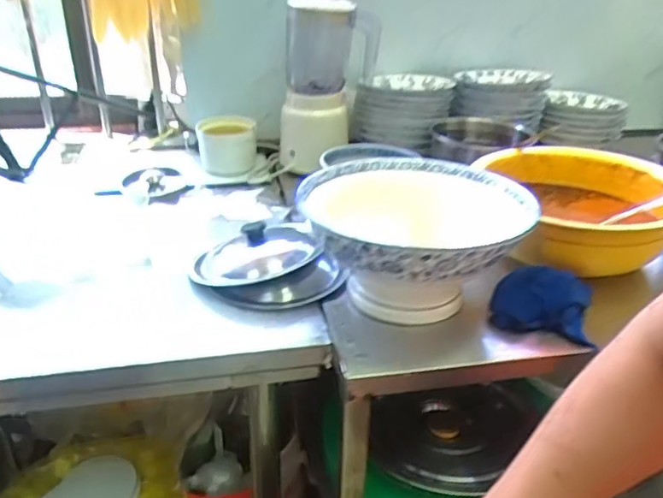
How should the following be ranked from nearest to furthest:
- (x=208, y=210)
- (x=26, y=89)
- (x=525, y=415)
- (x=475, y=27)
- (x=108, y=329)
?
(x=108, y=329) < (x=525, y=415) < (x=208, y=210) < (x=475, y=27) < (x=26, y=89)

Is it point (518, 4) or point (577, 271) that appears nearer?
point (577, 271)

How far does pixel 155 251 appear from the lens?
870 millimetres

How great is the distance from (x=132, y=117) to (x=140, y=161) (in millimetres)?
142

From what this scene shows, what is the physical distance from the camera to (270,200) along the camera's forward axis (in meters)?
0.984

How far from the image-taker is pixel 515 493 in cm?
45.5

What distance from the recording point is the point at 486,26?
111.2 cm

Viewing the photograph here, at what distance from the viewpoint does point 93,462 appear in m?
1.001

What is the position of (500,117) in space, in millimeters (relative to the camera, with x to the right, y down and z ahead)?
(320, -249, 1072)

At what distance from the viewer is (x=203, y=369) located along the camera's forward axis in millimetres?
660

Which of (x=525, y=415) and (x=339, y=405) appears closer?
(x=525, y=415)

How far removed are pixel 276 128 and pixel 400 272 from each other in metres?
0.642

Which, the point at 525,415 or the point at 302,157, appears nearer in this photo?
the point at 525,415

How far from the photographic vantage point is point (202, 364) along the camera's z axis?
0.656 metres

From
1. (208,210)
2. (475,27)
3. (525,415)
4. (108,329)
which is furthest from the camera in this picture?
(475,27)

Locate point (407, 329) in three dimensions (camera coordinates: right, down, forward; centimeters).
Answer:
(9.4, 9.9, 69.9)

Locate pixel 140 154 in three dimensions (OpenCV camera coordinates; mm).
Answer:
(-393, -194, 1134)

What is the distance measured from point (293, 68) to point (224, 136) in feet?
0.658

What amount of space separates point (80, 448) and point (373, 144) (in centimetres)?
79.2

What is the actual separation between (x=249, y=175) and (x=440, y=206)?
431 millimetres

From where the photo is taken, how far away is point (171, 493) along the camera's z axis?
1042mm

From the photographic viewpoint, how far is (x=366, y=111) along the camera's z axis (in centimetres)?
108.4

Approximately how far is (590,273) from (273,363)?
1.470 feet
